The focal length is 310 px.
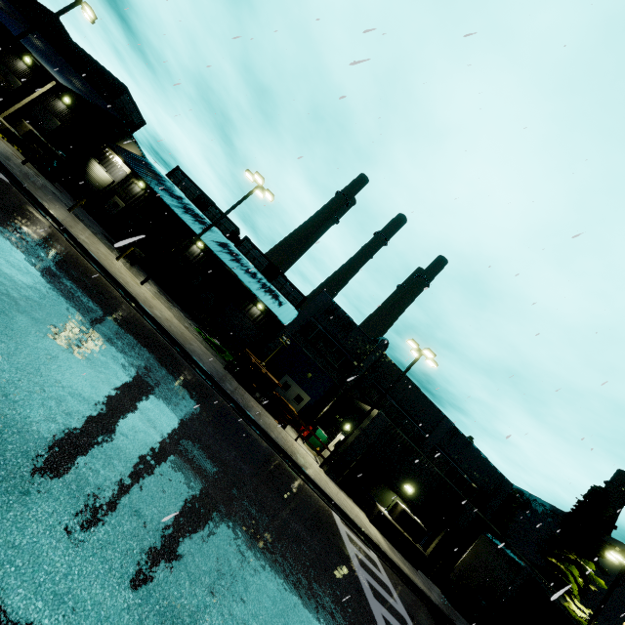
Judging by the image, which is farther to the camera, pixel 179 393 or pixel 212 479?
pixel 179 393

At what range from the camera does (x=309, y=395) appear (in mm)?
27203

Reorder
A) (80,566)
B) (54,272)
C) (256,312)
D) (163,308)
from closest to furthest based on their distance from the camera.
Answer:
(80,566) → (54,272) → (163,308) → (256,312)

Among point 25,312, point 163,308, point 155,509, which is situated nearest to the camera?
point 155,509

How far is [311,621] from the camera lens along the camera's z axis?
18.8ft

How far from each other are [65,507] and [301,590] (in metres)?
5.09

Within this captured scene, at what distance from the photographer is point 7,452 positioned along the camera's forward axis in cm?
352

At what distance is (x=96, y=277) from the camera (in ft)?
42.0

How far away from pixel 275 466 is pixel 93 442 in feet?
28.4

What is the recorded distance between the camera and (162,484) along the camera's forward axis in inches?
211

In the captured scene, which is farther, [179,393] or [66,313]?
[179,393]

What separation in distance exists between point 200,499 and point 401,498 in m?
17.5

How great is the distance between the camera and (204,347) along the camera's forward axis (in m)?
20.9

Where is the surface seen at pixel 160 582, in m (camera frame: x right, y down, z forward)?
(-1.84, 3.28, 3.79)

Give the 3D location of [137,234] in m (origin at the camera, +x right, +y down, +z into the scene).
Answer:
(-13.50, -5.98, 24.06)

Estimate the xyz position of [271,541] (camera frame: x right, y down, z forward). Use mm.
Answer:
(-905, 5113, 6977)

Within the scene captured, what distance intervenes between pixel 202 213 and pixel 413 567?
38.7 meters

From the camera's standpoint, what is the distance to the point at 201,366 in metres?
14.3

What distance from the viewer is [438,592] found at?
18047mm

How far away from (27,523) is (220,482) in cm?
455

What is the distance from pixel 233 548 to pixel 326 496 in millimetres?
9991

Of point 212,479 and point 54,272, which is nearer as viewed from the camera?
point 212,479

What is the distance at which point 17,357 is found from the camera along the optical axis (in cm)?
492
